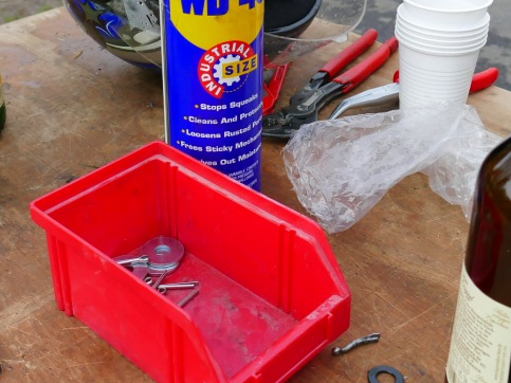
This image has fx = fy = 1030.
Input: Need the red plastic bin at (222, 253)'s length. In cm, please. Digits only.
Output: 18.0
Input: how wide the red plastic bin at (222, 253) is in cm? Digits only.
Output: 11.9
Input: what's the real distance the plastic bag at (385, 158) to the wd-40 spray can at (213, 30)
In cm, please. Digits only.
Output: 16.9
